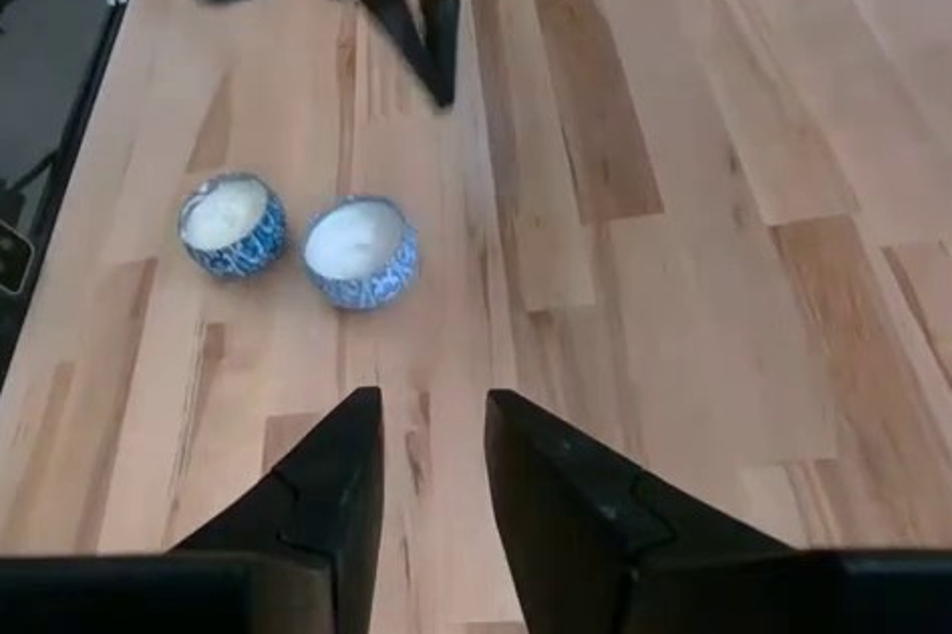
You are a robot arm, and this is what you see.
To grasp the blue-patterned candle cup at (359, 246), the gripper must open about 6.2 centimetres.
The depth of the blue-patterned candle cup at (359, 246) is 35.4 centimetres.
